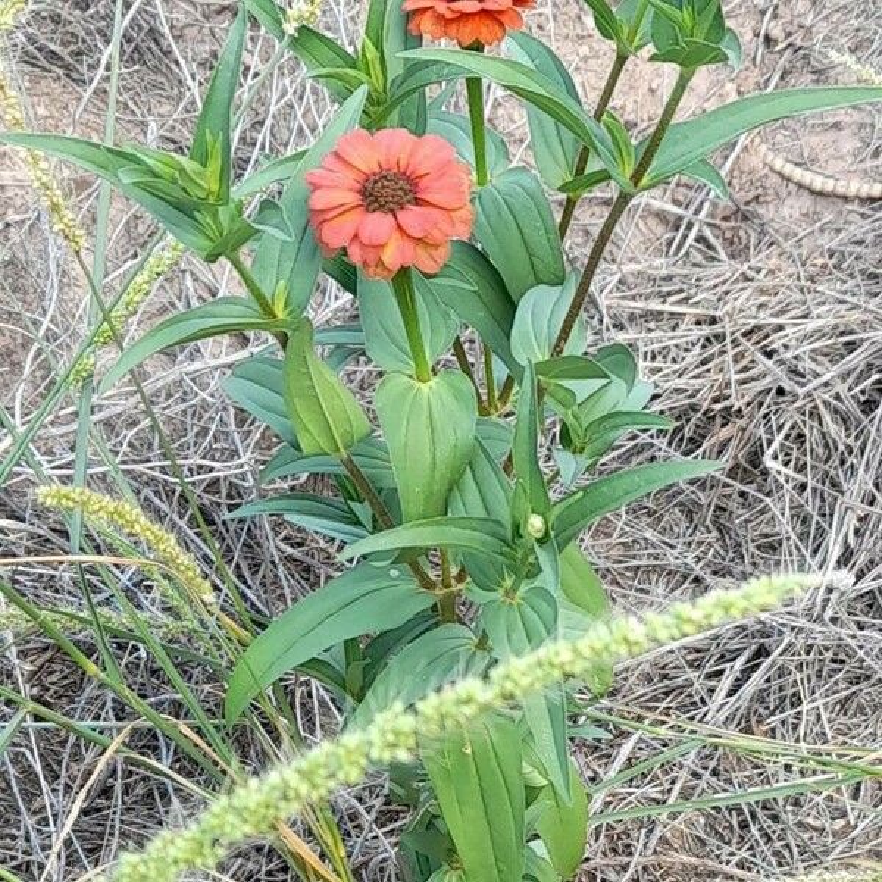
Input: the depth at the flower center disc at (x=388, y=191)? A rough figure will do. Answer in a sentence.
Output: The camera is separated from the flower center disc at (x=388, y=191) by 512 millimetres.
Input: Would the flower center disc at (x=388, y=191) make it through a 30 millimetres-wide passage? True or false?
Output: True.
Input: How much jaw opening does the plant stem at (x=619, y=209) require? A rough figure will do. Answer in a sentence.
Output: The width across the plant stem at (x=619, y=209) works out to 4 millimetres.
